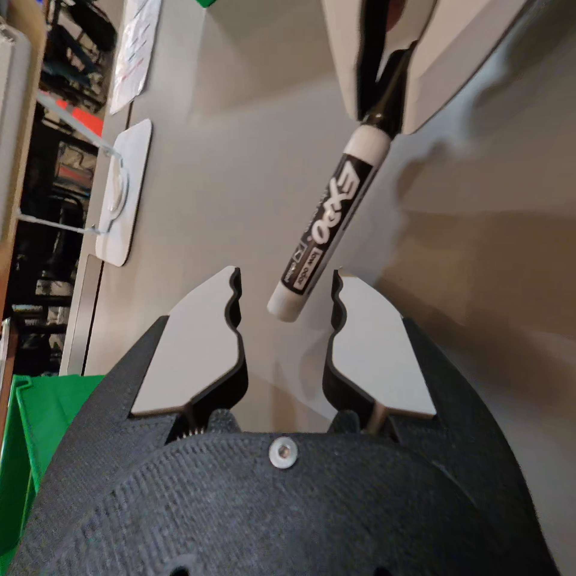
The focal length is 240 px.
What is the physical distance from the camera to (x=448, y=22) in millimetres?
64

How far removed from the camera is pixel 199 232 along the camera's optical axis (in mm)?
253

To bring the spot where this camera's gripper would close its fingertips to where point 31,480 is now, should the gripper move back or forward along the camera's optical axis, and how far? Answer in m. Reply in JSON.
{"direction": "forward", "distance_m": 0.126}

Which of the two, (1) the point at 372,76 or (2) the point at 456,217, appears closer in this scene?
(1) the point at 372,76

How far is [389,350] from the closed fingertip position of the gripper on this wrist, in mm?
80

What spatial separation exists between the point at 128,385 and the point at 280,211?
0.495 feet

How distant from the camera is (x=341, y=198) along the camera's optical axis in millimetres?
100

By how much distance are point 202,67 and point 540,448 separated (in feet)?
1.383

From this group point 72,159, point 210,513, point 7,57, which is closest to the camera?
point 210,513

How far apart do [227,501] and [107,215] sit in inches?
20.32

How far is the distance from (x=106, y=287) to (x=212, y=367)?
1.462 feet

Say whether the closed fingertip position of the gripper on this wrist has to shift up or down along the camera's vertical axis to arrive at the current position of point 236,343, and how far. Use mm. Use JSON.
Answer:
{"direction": "down", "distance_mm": 27}

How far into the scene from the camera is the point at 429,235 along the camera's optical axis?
12.2 centimetres

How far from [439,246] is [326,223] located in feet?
0.196

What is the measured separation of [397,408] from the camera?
0.062 metres

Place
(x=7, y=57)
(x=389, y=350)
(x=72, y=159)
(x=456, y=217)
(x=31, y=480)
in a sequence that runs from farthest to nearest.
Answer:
(x=72, y=159)
(x=31, y=480)
(x=7, y=57)
(x=456, y=217)
(x=389, y=350)

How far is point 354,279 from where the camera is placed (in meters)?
0.116

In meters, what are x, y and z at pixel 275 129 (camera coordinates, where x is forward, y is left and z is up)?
(0.198, 0.010, 0.130)

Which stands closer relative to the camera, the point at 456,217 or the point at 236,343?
the point at 236,343

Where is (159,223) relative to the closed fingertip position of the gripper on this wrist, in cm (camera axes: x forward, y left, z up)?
(16.8, 16.5, 7.5)

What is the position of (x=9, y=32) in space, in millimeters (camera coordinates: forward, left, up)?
(234, 269, 247)

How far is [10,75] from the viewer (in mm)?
237

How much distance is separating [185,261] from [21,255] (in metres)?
1.689

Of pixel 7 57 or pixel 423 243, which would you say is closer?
pixel 423 243

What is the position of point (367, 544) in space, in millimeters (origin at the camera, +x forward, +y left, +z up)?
(39, -13, -41)

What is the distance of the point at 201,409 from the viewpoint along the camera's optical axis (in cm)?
6.4

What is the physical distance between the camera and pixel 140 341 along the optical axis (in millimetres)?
81
